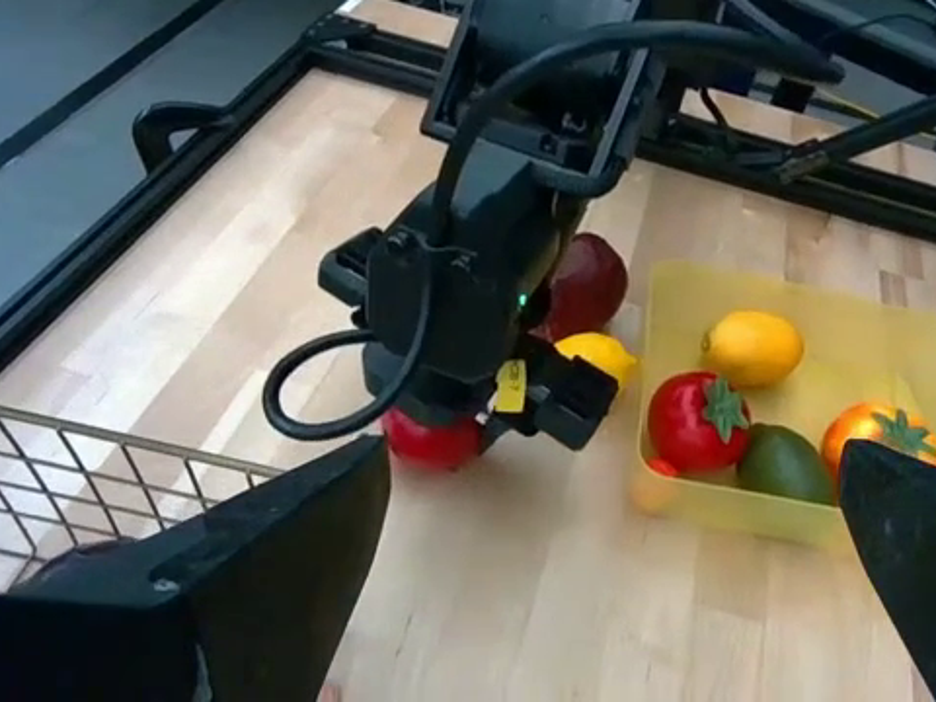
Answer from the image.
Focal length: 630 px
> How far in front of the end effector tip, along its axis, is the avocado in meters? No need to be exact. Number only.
0.26
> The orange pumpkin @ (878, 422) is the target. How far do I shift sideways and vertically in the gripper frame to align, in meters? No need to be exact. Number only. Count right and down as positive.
(0.20, 0.13)
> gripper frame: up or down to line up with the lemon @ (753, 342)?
down
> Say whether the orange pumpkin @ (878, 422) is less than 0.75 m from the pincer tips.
Yes.
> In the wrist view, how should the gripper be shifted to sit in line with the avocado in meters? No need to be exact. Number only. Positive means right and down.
(0.13, 0.15)
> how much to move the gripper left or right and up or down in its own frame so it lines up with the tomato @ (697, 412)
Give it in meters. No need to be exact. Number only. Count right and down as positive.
(0.07, 0.11)
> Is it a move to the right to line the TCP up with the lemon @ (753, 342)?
Yes.
